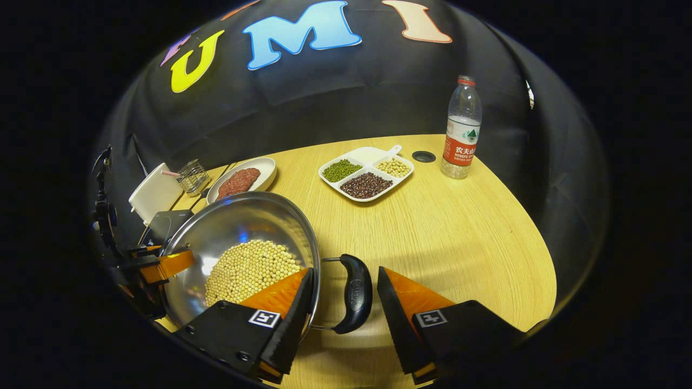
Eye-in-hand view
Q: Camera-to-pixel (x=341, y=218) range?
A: 26.4 centimeters
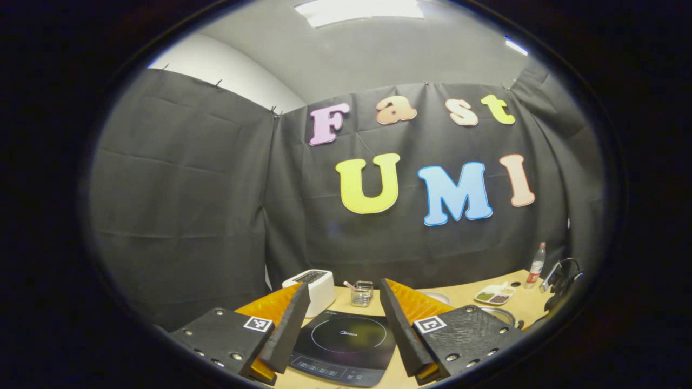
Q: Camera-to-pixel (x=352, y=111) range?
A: 106.0 centimeters
